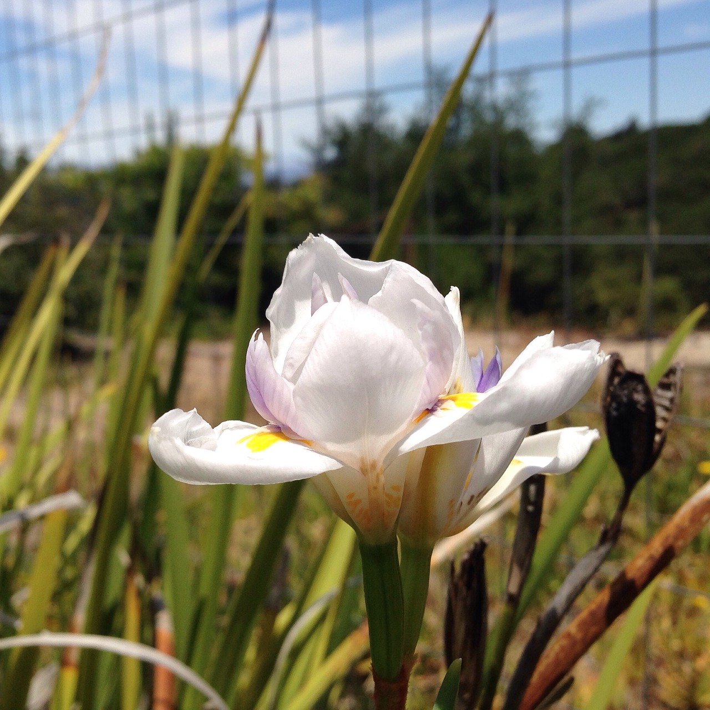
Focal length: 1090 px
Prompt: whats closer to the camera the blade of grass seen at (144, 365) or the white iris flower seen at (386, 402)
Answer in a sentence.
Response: In the depth comparison of the blade of grass seen at (144, 365) and the white iris flower seen at (386, 402), the closer one is the white iris flower.

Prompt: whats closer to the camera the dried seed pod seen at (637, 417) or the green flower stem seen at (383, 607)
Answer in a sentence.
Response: In the depth comparison of the dried seed pod seen at (637, 417) and the green flower stem seen at (383, 607), the closer one is the green flower stem.

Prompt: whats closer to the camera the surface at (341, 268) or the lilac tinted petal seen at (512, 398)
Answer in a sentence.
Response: In the depth comparison of the surface at (341, 268) and the lilac tinted petal seen at (512, 398), the closer one is the lilac tinted petal seen at (512, 398).

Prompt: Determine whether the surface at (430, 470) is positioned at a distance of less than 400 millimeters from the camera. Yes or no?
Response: yes

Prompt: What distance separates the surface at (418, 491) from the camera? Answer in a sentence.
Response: The surface at (418, 491) has a depth from the camera of 18.1 centimeters.

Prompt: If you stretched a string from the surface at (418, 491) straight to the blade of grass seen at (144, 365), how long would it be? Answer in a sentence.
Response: Between the surface at (418, 491) and the blade of grass seen at (144, 365), the distance is 18.0 centimeters.

